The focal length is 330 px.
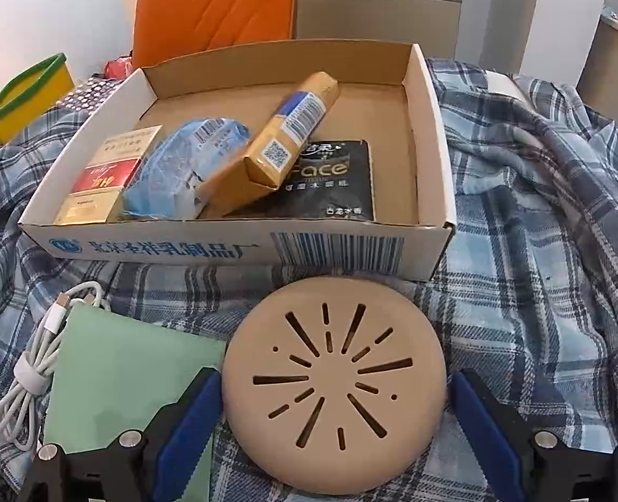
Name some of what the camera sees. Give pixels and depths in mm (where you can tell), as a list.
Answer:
- blue plaid flannel shirt (551, 254): 129 mm
- shallow open cardboard box (431, 148)

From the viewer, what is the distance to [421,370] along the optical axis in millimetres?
97

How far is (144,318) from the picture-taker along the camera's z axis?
14.2 cm

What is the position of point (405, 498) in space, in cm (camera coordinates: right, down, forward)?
(3.1, 8.4, 8.4)

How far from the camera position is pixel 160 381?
10.8cm

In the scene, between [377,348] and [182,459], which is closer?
[182,459]

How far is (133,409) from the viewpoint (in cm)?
9.7

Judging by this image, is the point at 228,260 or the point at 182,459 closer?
the point at 182,459

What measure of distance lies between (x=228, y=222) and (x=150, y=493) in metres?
0.09

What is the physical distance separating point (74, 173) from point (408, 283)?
9.11 inches

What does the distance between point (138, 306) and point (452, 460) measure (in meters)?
0.15

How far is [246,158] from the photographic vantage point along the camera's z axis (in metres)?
0.13

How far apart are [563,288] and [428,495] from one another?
0.11 m

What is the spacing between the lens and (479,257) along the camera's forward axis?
142 millimetres

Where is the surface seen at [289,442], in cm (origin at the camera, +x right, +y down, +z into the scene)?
(-0.7, 5.9, 8.8)

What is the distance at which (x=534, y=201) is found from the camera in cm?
15.4

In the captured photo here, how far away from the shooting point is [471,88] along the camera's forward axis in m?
0.24

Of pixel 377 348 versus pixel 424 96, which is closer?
pixel 377 348
